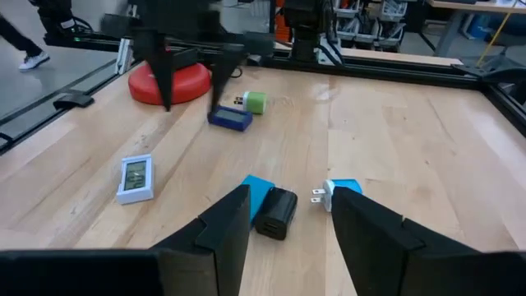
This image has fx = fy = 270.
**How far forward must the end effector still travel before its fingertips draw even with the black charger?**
11.9 centimetres.

